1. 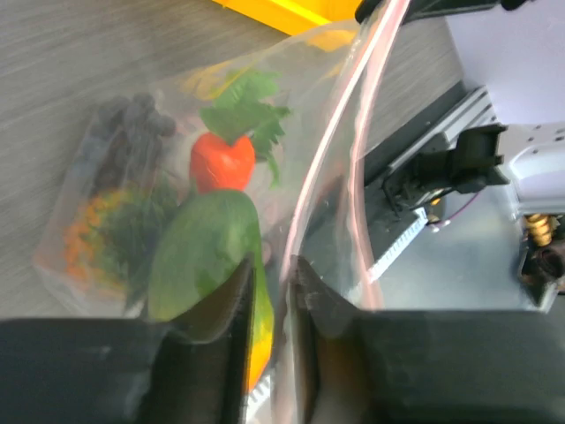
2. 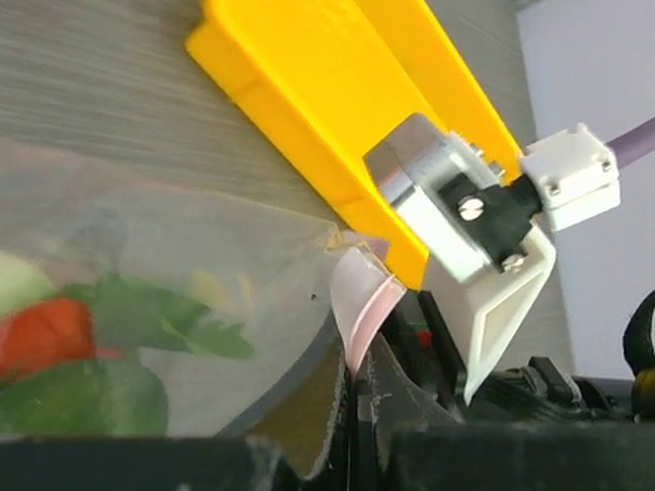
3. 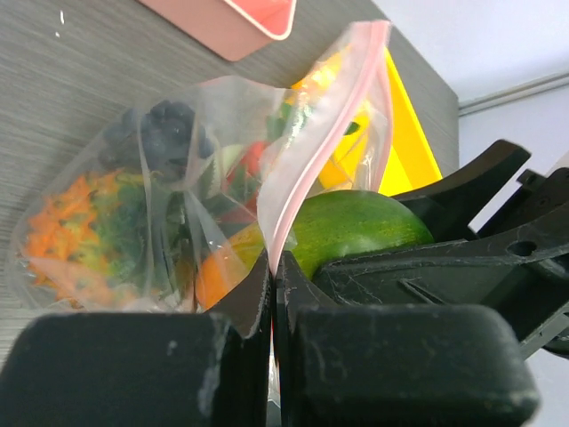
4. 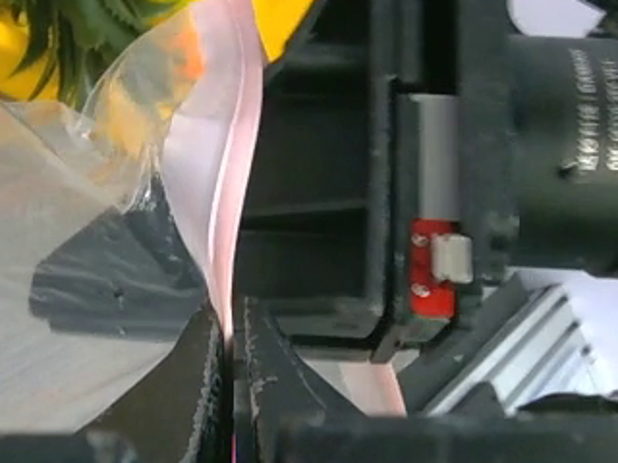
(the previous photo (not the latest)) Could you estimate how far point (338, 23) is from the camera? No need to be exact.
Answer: About 59 cm.
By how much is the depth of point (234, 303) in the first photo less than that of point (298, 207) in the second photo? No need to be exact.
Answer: 40 cm.
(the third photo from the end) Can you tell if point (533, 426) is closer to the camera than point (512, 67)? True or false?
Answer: True.
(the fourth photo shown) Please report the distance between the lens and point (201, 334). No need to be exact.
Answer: About 12 cm.
